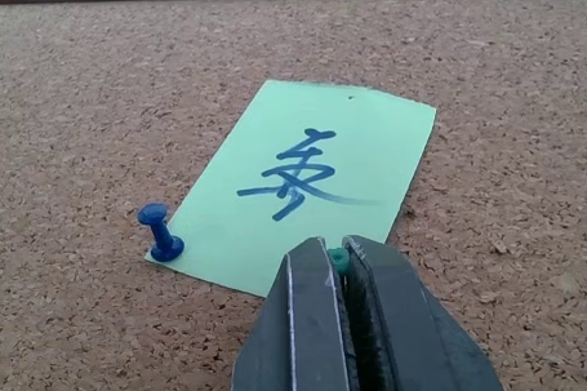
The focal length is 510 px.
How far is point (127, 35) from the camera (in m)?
0.191
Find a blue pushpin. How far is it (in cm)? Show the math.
Position in the image: (167, 248)
Opposite edges: (146, 206), (172, 259)
Size in the image = √((172 - 146)² + (259 - 206)²) = 59 px
Physical size ≈ 1.4 cm
Depth = focal length × physical size / size in the image = 510 × 1.4 / 59 = 12.1 cm
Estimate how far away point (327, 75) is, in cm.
15.8
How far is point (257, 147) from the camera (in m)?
0.140
